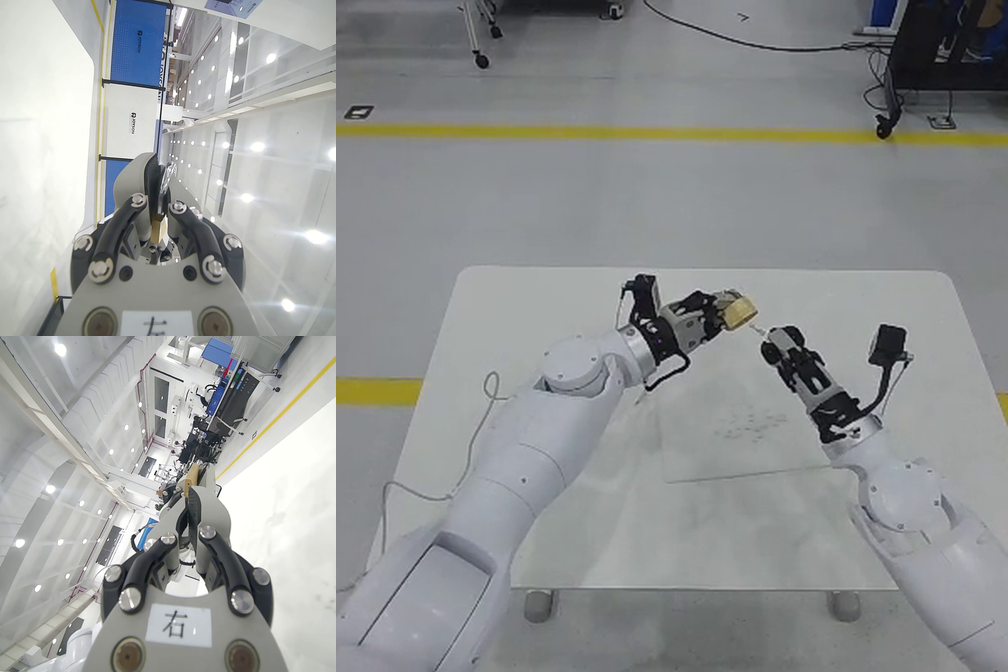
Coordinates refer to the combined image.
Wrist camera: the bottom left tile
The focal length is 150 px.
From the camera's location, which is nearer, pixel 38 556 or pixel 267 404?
pixel 267 404

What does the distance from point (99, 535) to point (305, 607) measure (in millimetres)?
6908

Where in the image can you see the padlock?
(193, 475)

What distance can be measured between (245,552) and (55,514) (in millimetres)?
4805

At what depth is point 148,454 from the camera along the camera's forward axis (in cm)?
662.7

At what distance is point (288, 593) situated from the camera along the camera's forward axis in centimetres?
23.1

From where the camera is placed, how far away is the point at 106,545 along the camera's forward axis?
6336 mm

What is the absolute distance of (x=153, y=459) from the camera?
6595 millimetres

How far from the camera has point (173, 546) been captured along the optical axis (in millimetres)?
85

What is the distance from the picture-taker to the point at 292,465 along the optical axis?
1.023ft

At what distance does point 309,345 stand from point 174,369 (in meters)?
5.234

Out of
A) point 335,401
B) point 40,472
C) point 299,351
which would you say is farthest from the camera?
point 40,472

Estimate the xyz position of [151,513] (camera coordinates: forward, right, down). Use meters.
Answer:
(6.555, -0.705, 0.339)

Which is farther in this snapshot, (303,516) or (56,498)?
(56,498)

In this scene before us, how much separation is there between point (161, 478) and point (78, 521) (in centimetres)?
345.0

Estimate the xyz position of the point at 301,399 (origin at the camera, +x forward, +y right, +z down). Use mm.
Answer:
(1353, 1405, -1108)

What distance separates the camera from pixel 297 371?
153.5 cm

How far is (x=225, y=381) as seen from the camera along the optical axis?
2.367m
